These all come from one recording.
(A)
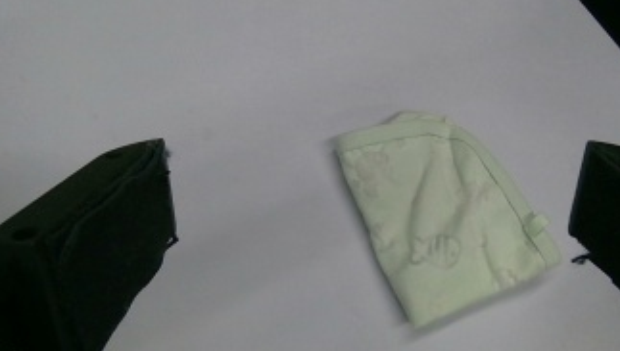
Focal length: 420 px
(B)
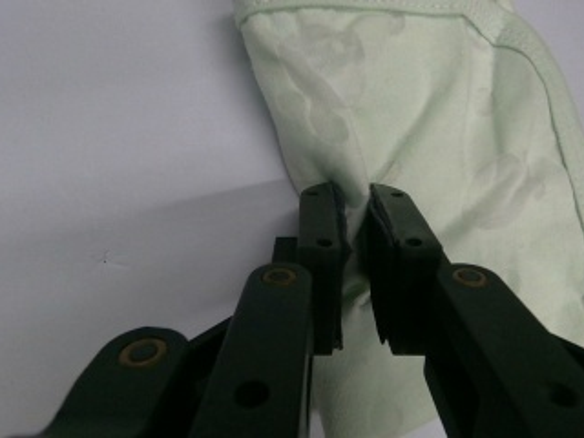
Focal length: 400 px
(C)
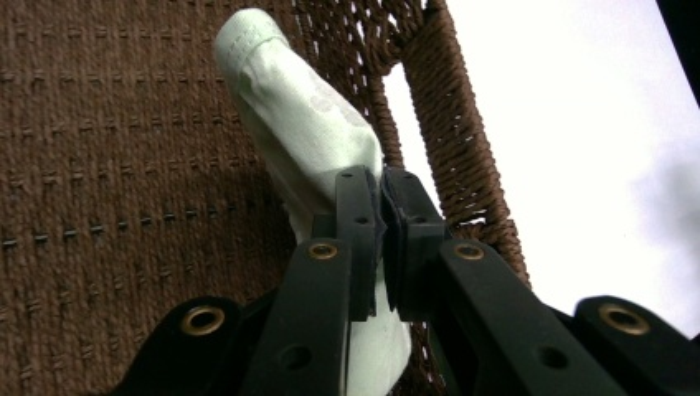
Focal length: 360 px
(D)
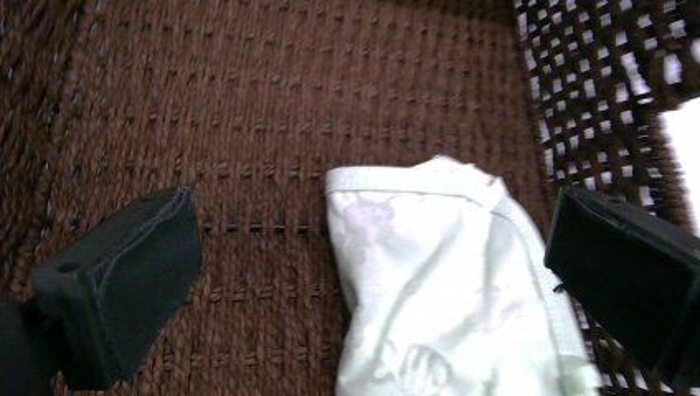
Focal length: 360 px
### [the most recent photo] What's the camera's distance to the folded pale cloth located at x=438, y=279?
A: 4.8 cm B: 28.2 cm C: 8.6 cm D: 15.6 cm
D

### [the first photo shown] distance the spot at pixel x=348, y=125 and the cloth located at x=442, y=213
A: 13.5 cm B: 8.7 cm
B

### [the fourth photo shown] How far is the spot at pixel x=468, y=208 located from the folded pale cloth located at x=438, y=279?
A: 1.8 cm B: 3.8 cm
B

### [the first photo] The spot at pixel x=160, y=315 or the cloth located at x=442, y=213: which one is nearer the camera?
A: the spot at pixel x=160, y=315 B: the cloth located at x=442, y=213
A

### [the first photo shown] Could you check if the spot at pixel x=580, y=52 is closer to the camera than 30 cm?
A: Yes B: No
B

